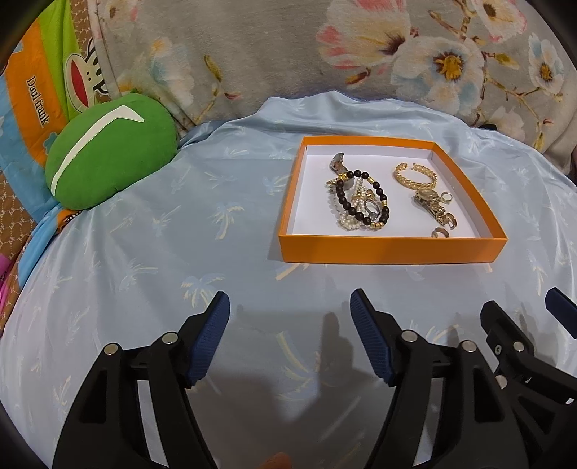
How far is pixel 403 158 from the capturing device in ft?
0.936

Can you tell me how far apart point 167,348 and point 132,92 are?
0.665 meters

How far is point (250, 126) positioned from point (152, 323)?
37.2 cm

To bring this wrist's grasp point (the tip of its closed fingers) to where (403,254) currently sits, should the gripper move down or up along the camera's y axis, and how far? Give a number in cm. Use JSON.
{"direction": "up", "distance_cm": 1.9}

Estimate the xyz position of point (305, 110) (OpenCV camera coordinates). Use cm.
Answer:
(3.2, -22.9, 36.3)

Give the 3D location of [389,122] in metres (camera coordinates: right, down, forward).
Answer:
(0.173, -0.192, 0.317)

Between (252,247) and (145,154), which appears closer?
(252,247)

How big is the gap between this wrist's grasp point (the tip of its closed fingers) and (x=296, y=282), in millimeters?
35

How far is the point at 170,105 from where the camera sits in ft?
1.376

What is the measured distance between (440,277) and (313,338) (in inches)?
4.43

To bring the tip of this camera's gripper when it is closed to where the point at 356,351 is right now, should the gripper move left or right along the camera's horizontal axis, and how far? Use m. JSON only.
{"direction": "right", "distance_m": 0.042}

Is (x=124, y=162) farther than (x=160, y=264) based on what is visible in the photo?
Yes

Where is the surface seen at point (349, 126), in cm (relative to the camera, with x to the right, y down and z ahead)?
(10.3, -18.1, 33.3)

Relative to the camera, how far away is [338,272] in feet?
0.550

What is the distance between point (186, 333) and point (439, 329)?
6.01 inches

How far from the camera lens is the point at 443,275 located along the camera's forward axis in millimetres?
148

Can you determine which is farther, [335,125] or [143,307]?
[335,125]

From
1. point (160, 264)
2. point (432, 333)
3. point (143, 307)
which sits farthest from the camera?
point (160, 264)

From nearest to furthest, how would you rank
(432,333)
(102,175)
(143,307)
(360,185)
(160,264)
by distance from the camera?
(432,333)
(143,307)
(160,264)
(360,185)
(102,175)

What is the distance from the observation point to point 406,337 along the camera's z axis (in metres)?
0.068

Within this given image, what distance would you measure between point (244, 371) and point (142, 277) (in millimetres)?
140

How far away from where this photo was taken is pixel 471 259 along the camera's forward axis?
147 mm

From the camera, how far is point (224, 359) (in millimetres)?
124

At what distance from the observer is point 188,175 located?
0.310m

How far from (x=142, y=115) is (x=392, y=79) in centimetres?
53.3

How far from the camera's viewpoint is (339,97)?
336mm

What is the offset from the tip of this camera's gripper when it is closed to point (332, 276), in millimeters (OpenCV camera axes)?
(34, -2, 35)
